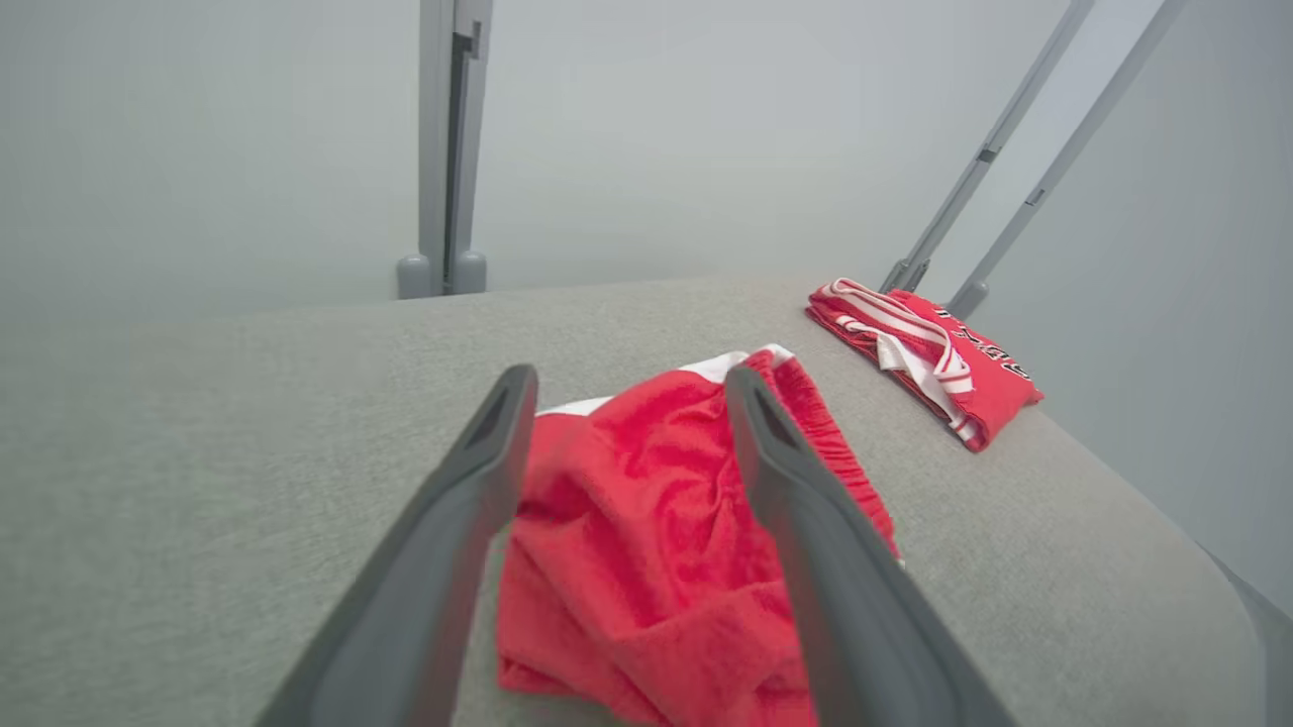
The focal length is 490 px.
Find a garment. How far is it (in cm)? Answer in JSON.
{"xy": [950, 365], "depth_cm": 38.5}
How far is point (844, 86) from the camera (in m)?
0.755
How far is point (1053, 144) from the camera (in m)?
0.919
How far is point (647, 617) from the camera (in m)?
0.131
